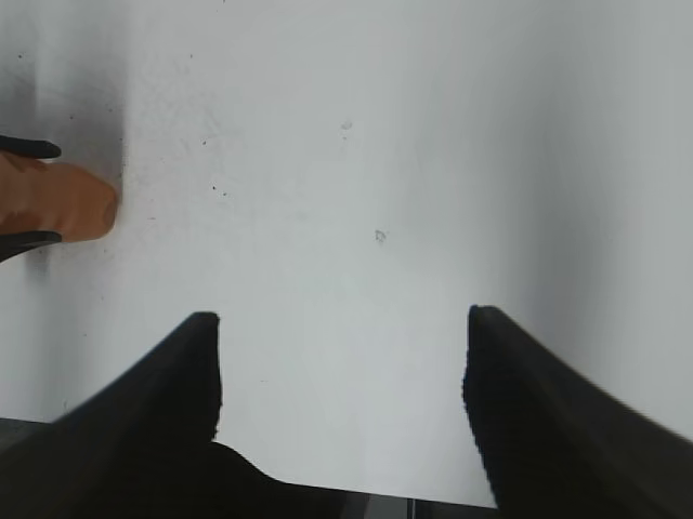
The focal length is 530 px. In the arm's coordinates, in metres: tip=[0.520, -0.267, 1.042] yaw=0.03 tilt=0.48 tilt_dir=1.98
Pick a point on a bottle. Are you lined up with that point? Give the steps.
Bottle: pixel (54, 201)
Going straight down, the gripper lands at: (408, 280)
Gap right in the image ~ -0.232 m
Gap up in the image ~ 0.057 m
Image right, in the arm's axes = (cos(yaw), sin(yaw)) = (cos(0.03), sin(0.03)) = (1.000, 0.030)
Image up, in the arm's axes = (-sin(yaw), cos(yaw)) = (-0.030, 1.000)
Move = gap right * image right + gap up * image up = -0.232 * (1.000, 0.030) + 0.057 * (-0.030, 1.000) = (-0.234, 0.050) m
Target = tip + move = (0.520, -0.267) + (-0.234, 0.050) = (0.286, -0.217) m
Length of the move = sqrt((-0.234)**2 + 0.050**2) = 0.239 m
Lined up (within 0.02 m)? 0.239 >= 0.02, so no
